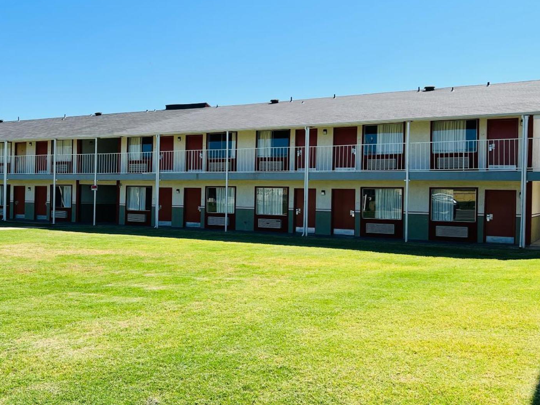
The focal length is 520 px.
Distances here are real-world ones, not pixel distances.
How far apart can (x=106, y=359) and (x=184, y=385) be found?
106cm

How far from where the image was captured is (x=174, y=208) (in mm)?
26245

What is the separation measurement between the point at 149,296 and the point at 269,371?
3.75m

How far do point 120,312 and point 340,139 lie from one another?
17.2 m

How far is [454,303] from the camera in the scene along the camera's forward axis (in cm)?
789

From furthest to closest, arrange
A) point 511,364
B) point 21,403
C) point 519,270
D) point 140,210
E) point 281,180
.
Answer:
1. point 140,210
2. point 281,180
3. point 519,270
4. point 511,364
5. point 21,403

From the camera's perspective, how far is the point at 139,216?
89.9 feet

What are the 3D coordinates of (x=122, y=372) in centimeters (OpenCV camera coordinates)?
(-133, 153, 465)

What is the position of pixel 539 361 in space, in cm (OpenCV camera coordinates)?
(257, 152, 519)

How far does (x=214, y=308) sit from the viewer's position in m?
7.22

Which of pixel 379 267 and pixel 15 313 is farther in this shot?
pixel 379 267

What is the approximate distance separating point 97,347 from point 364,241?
14.9m

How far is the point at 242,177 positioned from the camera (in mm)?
23130

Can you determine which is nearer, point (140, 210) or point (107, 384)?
point (107, 384)

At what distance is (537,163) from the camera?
2129 cm

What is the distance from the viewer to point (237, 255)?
14.0 metres

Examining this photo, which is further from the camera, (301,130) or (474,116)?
(301,130)

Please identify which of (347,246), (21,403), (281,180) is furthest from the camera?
(281,180)

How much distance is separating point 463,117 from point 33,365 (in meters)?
17.9

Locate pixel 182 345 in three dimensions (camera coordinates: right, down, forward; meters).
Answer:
(-0.91, 1.50, 5.43)

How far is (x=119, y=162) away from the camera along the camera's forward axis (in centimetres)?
2777

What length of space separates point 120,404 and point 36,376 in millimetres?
1061

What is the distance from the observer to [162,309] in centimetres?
710
